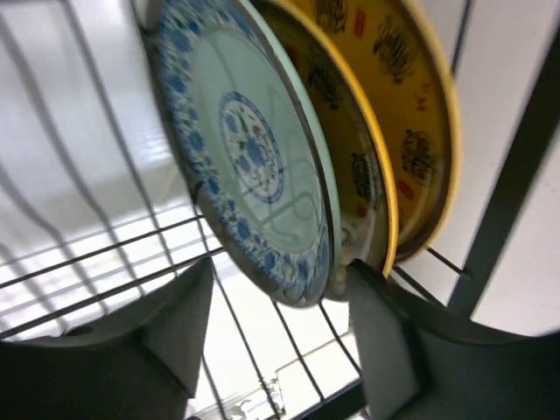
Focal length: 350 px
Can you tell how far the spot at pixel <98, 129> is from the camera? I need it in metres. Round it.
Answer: 0.19
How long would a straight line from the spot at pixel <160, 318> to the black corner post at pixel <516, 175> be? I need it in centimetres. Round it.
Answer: 14
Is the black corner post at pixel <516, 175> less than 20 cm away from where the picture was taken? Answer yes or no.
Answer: Yes.
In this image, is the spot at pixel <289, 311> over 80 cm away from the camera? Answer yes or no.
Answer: No.
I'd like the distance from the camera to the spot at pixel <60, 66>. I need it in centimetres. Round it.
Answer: 16
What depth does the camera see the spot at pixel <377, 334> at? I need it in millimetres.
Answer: 96
